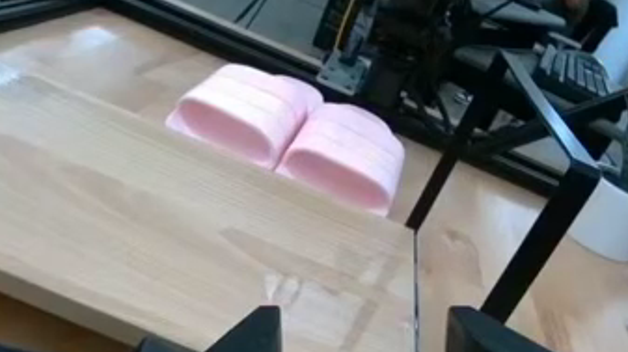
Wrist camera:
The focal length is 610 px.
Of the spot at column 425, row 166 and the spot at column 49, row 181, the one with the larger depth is the spot at column 425, row 166.
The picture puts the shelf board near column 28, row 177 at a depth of 30 centimeters.
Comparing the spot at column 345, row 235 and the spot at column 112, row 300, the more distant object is the spot at column 345, row 235.
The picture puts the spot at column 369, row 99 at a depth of 76 centimeters.
